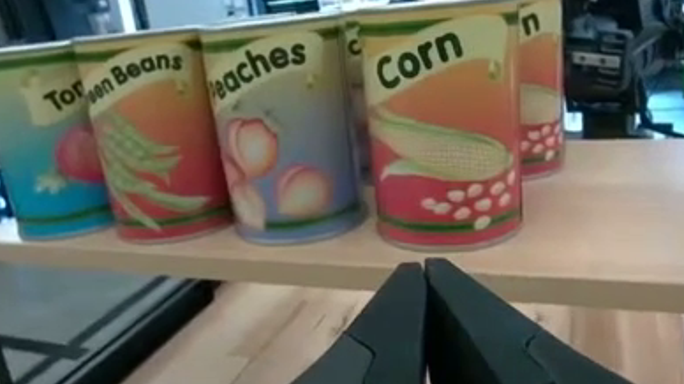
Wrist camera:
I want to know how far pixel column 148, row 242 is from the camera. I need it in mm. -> Looks like 281 millimeters.
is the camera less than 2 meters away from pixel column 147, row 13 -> no
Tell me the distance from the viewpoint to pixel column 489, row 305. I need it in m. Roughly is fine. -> It's roughly 0.08 meters from the lens.
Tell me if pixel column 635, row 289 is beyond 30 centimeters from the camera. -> no
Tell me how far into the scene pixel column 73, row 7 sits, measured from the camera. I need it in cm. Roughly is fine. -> It's about 402 centimeters away.
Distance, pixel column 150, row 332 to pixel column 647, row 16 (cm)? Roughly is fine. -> Roughly 58 centimeters.
